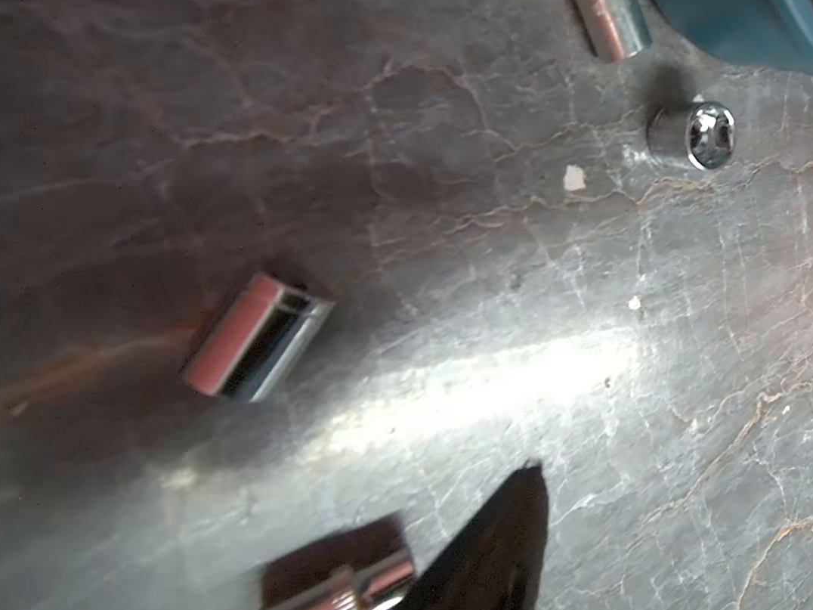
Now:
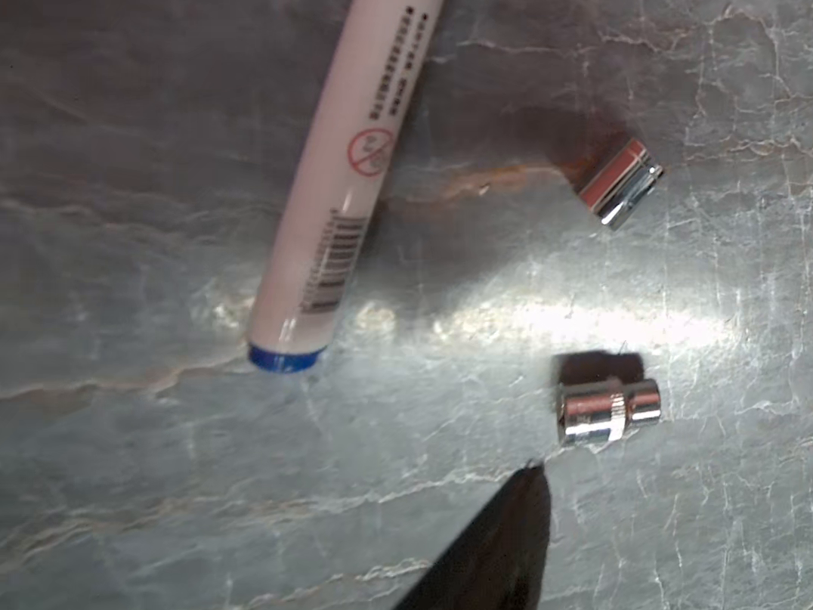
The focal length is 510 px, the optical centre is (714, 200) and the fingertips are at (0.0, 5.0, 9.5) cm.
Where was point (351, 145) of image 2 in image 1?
out of view
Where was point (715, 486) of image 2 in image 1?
out of view
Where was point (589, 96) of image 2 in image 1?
[185, 225]
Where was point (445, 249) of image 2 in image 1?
out of view
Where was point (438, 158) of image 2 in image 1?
out of view
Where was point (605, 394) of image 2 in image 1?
[323, 602]
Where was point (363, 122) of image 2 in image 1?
out of view
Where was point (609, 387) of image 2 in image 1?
[332, 587]
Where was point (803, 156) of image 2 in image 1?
[554, 213]
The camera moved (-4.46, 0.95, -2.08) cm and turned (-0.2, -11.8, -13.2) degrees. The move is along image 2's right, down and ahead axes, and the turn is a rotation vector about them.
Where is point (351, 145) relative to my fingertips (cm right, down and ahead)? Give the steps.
Match in image 1: out of view, so can't triangulate
Depth ≈ 10.5 cm
Right of the camera = (x - centre x) × depth / focal length = (351 - 714) × 10.5 / 510 = -7.5 cm
Down from the camera = (y - centre y) × depth / focal length = (145 - 200) × 10.5 / 510 = -1.1 cm
Offset = (right, down, depth) - fingertips = (-7.5, -1.1, 10.5) - (0.0, 5.0, 9.5) = (-7.5, -6.1, 1.0) cm
Is that point where the fingertips would close? no
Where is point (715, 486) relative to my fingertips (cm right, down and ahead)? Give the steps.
Match in image 1: out of view, so can't triangulate
Depth ≈ 19.0 cm
Right of the camera ≈ 0.1 cm
Down from the camera ≈ 10.0 cm
Offset = (right, down, depth) - fingertips = (0.1, 10.0, 19.0) - (0.0, 5.0, 9.5) = (0.1, 5.0, 9.5) cm
Is that point where the fingertips would close? no
